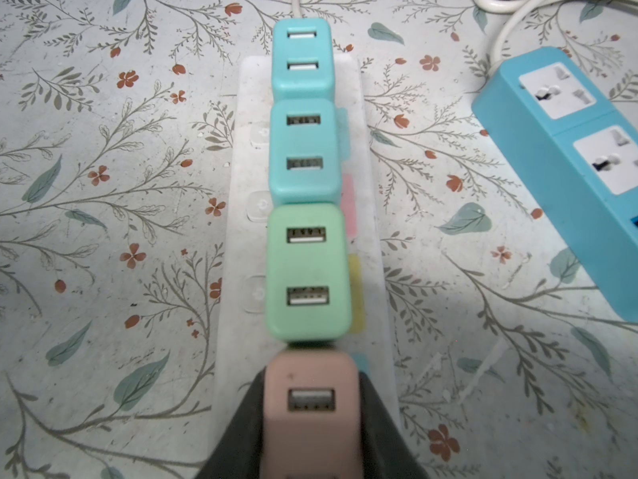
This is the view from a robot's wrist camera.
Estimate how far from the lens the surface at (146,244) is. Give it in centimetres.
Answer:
Estimated at 16.2 centimetres.
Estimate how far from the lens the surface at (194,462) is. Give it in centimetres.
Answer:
Estimated at 13.0 centimetres.
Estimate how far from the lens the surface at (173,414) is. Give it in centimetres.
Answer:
Estimated at 13.6 centimetres.
